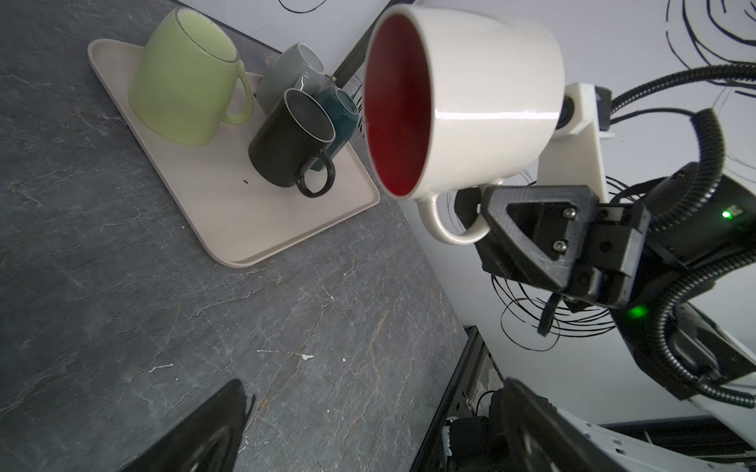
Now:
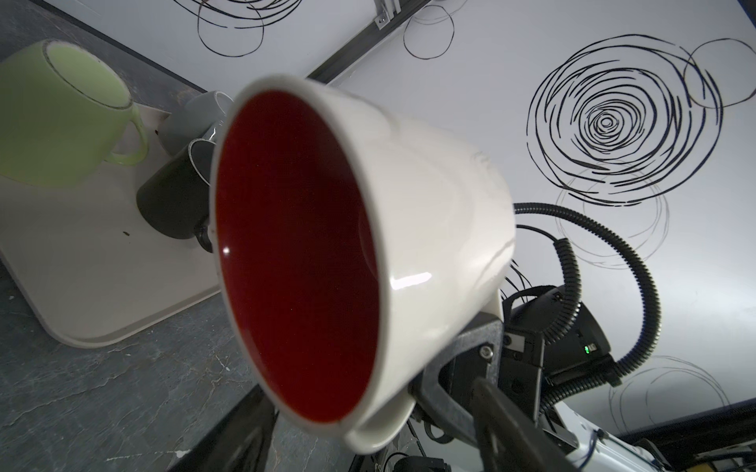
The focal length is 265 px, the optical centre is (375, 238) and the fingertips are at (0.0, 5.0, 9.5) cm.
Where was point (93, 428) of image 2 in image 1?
[245, 326]
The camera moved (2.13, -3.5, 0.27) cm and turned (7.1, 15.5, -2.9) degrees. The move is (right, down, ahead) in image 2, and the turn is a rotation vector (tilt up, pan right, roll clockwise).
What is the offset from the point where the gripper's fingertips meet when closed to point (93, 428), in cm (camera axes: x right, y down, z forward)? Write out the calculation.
In image 1: (245, 326)
Lens distortion: small, but non-square pixels can throw off triangulation
Estimated depth ~ 20.9 cm
Right of the camera ~ -22.4 cm
Down from the camera ~ 14.1 cm
From the fingertips = (right, down, depth) - fingertips = (-22.4, 14.1, 20.9) - (0.0, 5.0, 9.5) = (-22.4, 9.1, 11.4) cm
Would the fingertips close on that exact spot? no
